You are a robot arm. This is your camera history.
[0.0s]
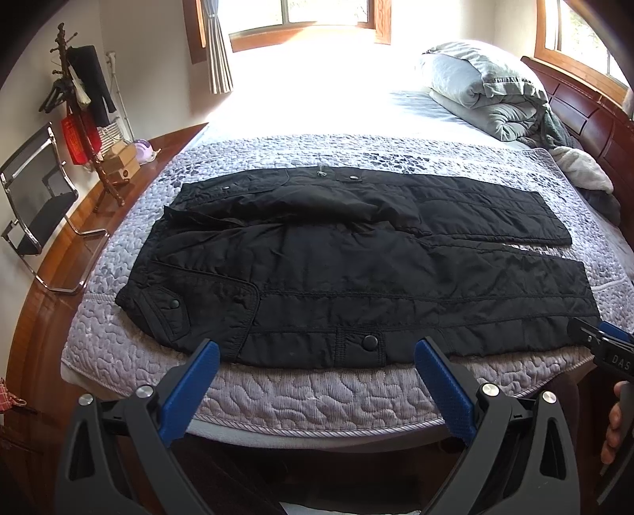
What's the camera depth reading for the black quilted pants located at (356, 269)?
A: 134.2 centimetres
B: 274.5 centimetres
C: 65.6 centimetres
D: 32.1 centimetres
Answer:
D
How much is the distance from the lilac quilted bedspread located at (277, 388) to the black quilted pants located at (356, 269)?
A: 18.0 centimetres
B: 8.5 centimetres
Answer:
A
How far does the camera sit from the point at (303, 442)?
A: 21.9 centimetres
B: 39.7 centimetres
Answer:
A
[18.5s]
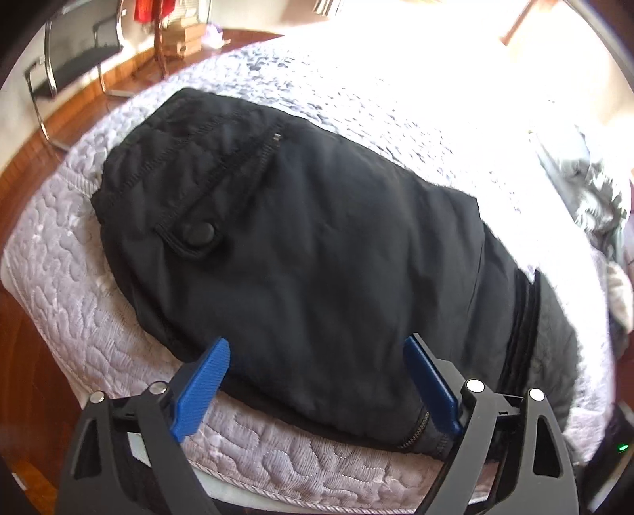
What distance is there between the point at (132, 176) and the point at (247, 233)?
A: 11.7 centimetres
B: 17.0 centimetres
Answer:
A
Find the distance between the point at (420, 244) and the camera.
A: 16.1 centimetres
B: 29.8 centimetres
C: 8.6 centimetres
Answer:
A
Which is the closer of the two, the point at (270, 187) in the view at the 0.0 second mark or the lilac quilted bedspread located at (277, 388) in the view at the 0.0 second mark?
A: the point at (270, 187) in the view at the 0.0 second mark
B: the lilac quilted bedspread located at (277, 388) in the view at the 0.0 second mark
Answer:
B
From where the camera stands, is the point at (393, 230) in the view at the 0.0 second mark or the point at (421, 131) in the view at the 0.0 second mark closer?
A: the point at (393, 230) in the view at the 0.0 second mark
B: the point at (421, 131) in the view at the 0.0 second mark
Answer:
A
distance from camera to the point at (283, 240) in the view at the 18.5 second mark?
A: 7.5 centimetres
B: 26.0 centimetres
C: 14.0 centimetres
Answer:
C
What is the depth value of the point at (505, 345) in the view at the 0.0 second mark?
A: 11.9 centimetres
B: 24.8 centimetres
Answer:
B
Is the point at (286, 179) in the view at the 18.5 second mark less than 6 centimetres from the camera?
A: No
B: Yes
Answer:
A
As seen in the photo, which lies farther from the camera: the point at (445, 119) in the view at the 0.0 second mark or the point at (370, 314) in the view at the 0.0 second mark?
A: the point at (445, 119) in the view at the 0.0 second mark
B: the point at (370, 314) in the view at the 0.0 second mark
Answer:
A
